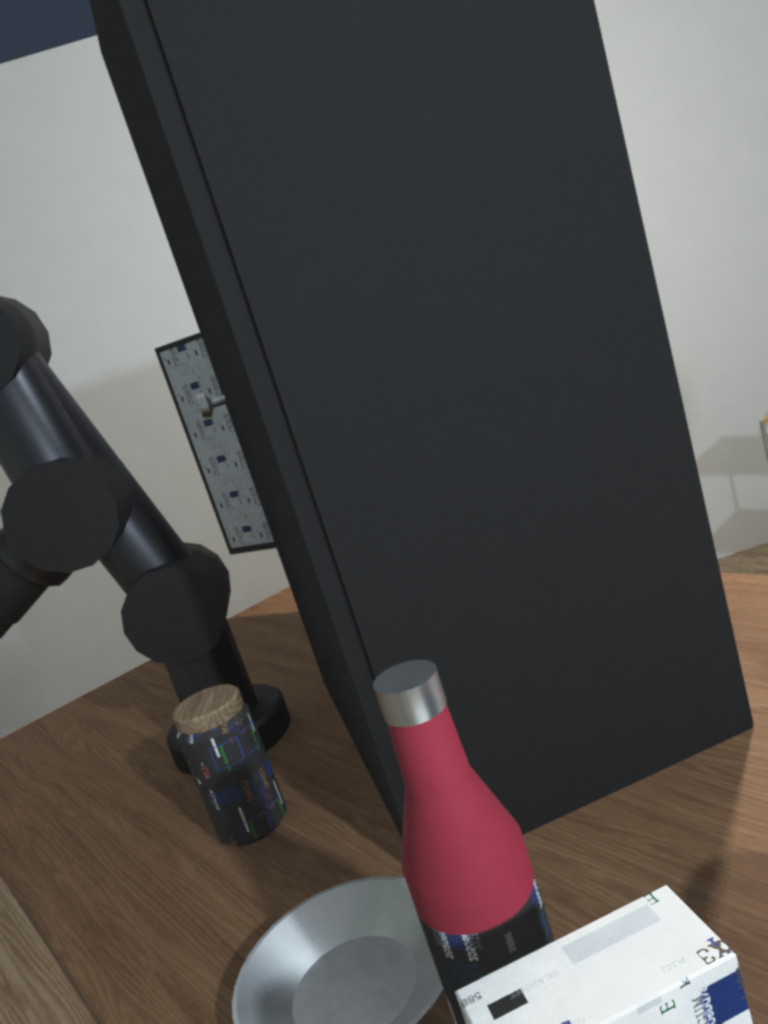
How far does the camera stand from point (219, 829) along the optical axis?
686 millimetres

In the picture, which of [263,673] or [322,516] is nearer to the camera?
[322,516]

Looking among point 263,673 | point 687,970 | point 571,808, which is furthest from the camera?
point 263,673

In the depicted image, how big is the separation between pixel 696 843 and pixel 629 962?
301 mm

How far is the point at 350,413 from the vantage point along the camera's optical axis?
51.4 cm

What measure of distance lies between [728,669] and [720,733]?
52 millimetres

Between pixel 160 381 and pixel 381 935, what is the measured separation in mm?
2657

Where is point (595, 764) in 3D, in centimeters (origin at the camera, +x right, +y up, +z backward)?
(15.8, -18.9, -60.0)

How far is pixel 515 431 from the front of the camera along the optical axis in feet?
1.785

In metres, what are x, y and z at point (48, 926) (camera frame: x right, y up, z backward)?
(-0.277, -0.342, -0.664)

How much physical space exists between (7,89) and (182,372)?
2103 millimetres

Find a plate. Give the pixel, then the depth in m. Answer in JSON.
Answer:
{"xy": [341, 961], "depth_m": 0.523}

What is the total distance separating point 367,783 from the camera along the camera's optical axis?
0.724 m

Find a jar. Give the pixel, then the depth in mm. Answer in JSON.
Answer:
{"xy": [229, 765], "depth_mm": 667}

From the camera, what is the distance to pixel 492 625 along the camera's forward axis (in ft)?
1.843

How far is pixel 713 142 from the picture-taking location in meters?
2.988

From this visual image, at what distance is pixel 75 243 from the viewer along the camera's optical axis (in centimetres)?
282.1

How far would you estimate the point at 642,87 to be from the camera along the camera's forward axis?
9.585 feet

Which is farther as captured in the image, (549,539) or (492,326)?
(549,539)
